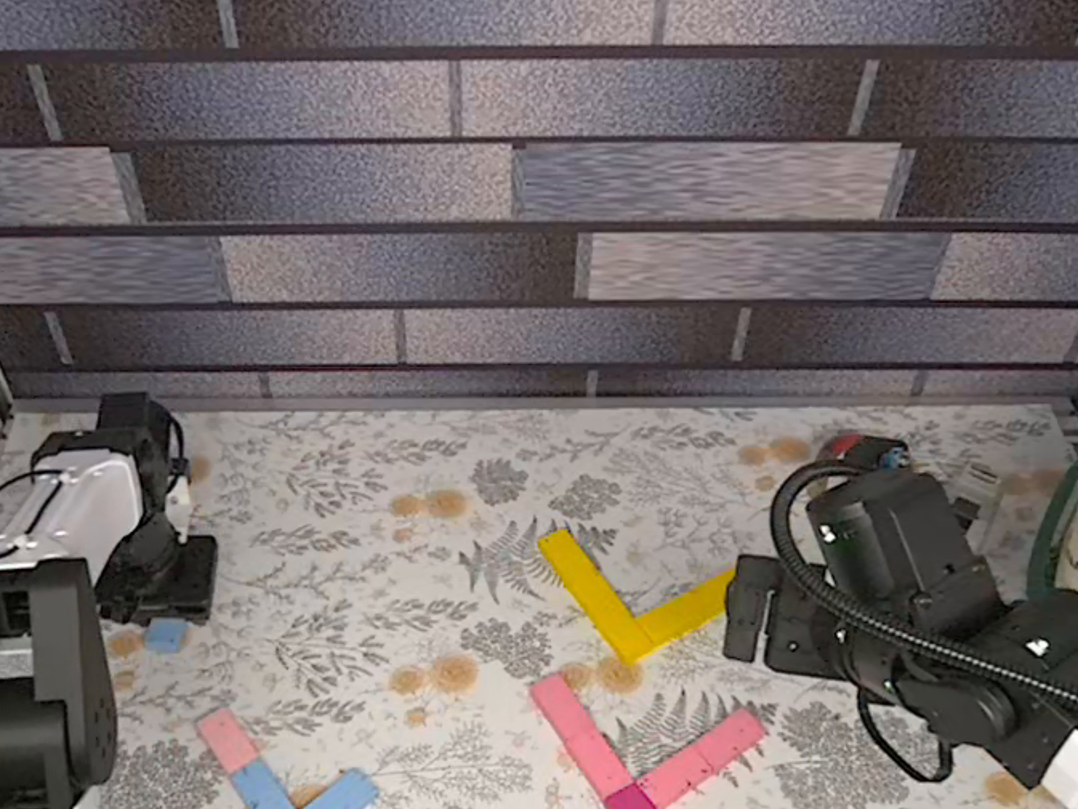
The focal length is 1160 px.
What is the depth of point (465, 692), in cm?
101.9
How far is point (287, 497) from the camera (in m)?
1.163
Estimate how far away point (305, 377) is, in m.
1.260
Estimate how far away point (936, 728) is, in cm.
56.5
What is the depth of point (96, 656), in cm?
64.7
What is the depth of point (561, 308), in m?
1.185
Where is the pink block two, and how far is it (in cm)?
(678, 776), 95.8 cm
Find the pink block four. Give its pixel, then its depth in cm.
(225, 734), 98.6 cm
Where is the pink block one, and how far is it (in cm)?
(724, 744), 97.9 cm
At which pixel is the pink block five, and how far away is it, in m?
(566, 713), 1.002 m
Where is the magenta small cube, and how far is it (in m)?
(631, 806), 0.943 m
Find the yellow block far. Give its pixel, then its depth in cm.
(574, 566), 110.2 cm
